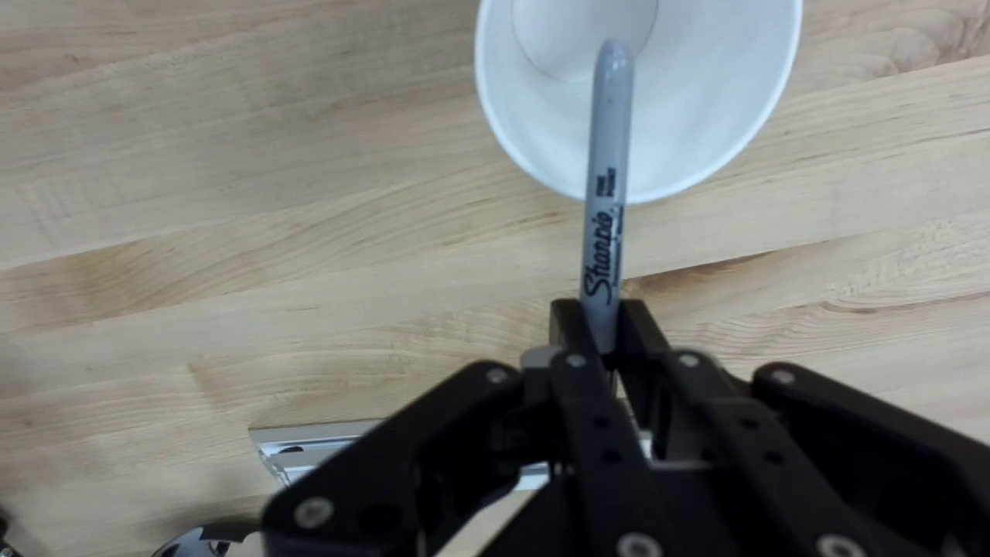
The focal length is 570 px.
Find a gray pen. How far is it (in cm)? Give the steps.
Position in the image: (613, 68)
Opposite edges: (586, 195), (625, 197)
Apparent size = √((625 - 586)² + (197 - 195)²) = 39 px
Physical size ≈ 1.0 cm
Distance = focal length × physical size / apparent size = 570 × 1.0 / 39 = 14.6 cm
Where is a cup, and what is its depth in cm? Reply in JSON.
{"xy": [713, 47], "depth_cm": 19.6}
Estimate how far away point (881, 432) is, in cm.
10.2
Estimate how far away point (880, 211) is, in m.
0.303
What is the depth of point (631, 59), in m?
0.150
